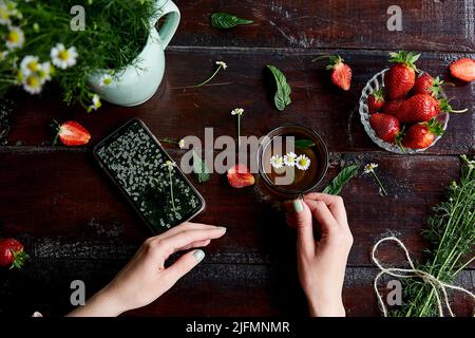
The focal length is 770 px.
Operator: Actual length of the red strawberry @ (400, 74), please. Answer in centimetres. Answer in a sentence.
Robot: Lengthwise, the red strawberry @ (400, 74) comes in at around 6 cm.
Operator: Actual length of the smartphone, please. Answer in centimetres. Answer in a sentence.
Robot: Lengthwise, the smartphone comes in at around 14 cm.
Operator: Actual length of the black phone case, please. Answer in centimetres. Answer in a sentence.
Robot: Lengthwise, the black phone case comes in at around 14 cm.
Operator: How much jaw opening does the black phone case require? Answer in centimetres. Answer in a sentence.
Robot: To grasp the black phone case, the gripper must open about 7 cm.
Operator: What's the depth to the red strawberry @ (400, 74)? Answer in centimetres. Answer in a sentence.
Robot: The red strawberry @ (400, 74) is at a depth of 91 cm.
